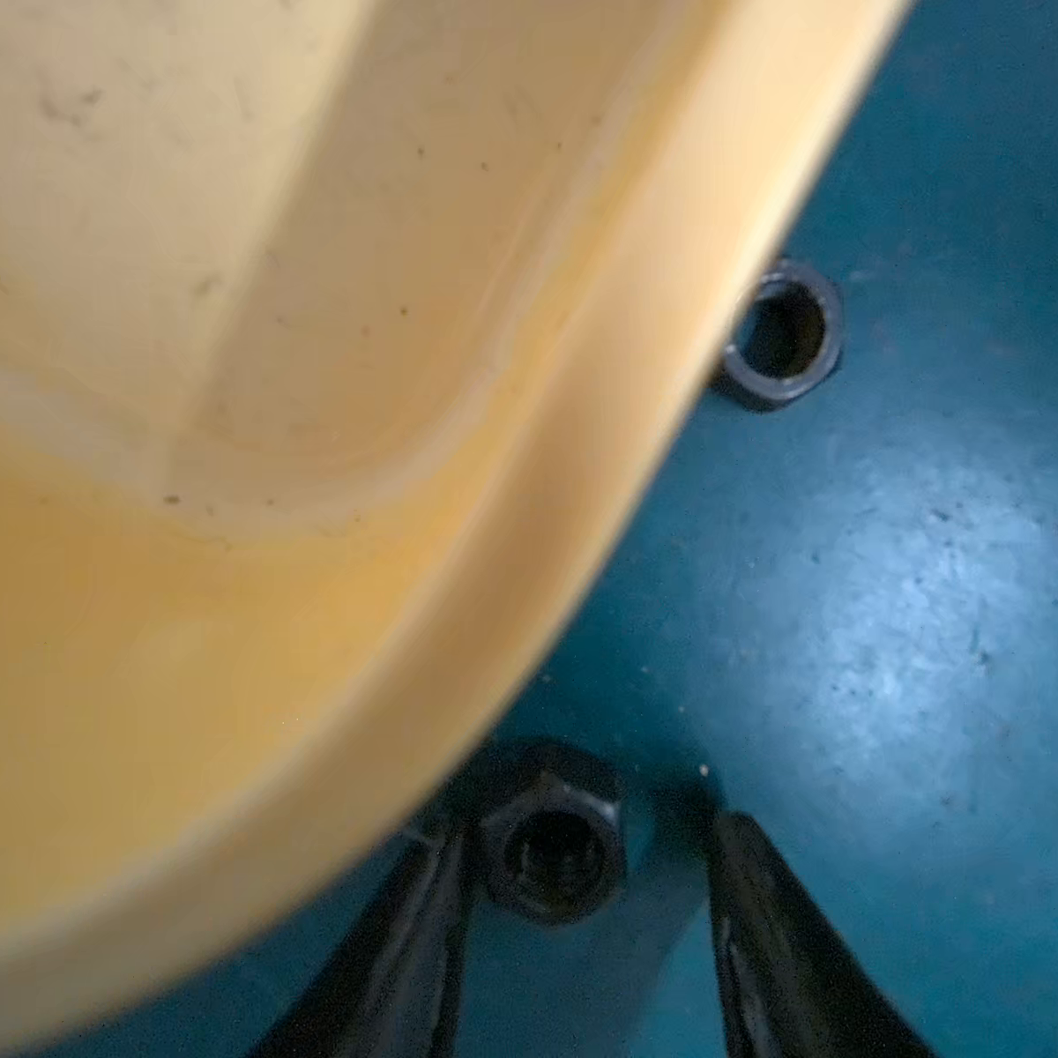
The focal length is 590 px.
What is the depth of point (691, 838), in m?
0.095
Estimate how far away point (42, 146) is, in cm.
7.9
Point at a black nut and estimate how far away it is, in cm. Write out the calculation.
Pixel: (550, 828)
Opposite edges: (478, 836), (622, 830)
Size in the image = √((622 − 478)² + (836 − 830)²) = 144 px
Real size ≈ 2.0 cm
Depth = focal length × real size ÷ size in the image = 590 × 2.0 ÷ 144 = 8.2 cm
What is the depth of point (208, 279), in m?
0.081
